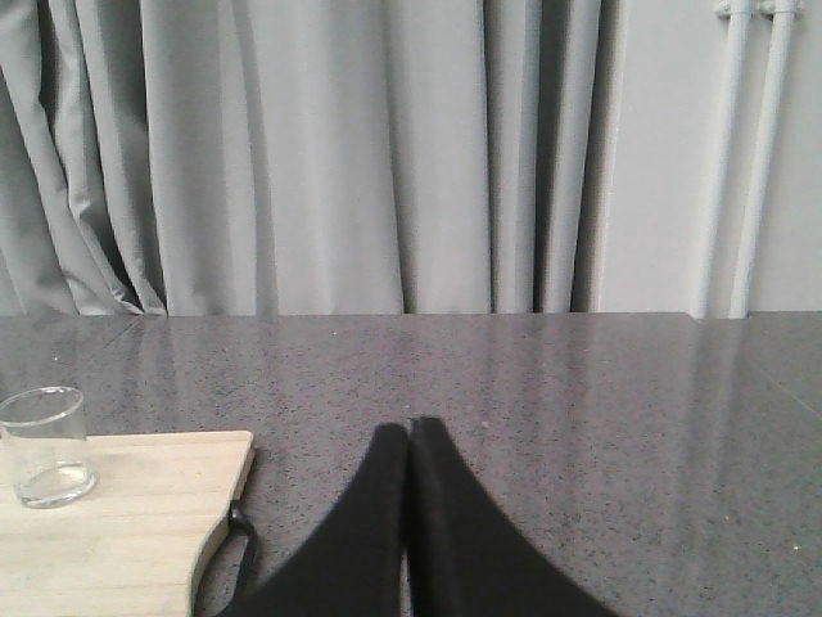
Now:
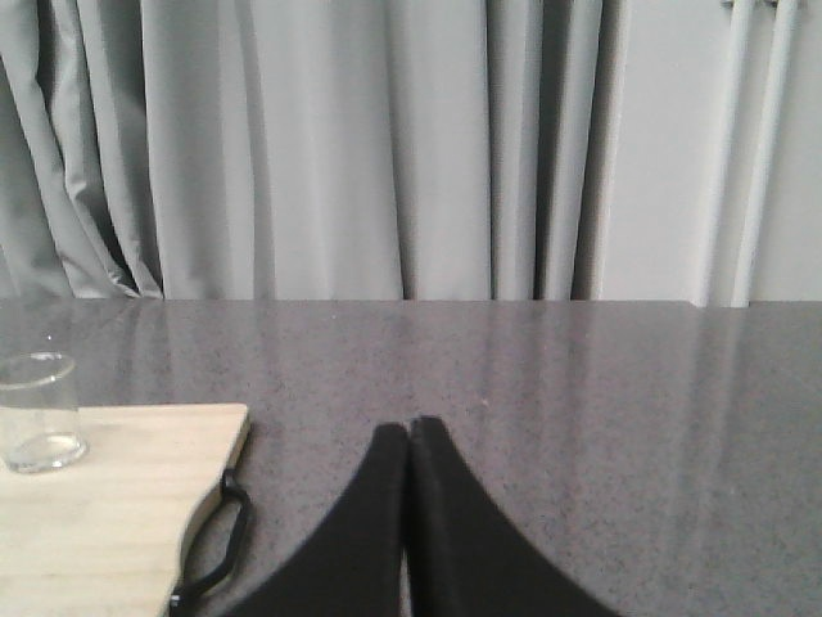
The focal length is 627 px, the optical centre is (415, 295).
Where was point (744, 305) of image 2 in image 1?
[741, 316]
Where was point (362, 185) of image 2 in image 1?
[363, 201]
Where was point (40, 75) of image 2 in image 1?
[43, 95]
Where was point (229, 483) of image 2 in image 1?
[235, 515]
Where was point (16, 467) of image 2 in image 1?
[27, 501]
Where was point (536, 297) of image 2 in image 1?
[535, 310]
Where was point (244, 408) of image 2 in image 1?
[249, 434]
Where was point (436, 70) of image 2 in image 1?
[434, 86]
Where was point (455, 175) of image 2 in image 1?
[454, 190]
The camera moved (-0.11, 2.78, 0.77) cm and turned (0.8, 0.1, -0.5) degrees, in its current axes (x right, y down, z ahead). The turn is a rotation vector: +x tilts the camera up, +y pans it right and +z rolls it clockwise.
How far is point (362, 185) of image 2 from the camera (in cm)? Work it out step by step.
Same point in image 1: (363, 201)
Lens distortion: small
Without the rotation = (363, 201) rotated by (-0.8, -0.1, 0.5) degrees = (363, 209)
Shift in y = 209 - 185 = 24 px
Pixels from centre = 209 - 295 = -86 px
Depth = (focal length · move down - pixels from centre · move ahead) / shift = (627 · 2.78 - (-86) · 0.77) / 24 = (1743.06 - (-66.22)) / 24 = 1809.28 / 24 = 75.4 cm
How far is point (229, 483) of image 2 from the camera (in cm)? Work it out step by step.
Same point in image 1: (235, 515)
Lens distortion: small
Without the rotation = (235, 515) rotated by (-0.8, -0.1, 0.5) degrees = (231, 523)
Shift in y = 523 - 483 = 40 px
Pixels from centre = 523 - 295 = 228 px
Depth = (focal length · move down - pixels from centre · move ahead) / shift = (627 · 2.78 - 228 · 0.77) / 40 = (1743.06 - 175.56) / 40 = 1567.5 / 40 = 39.2 cm
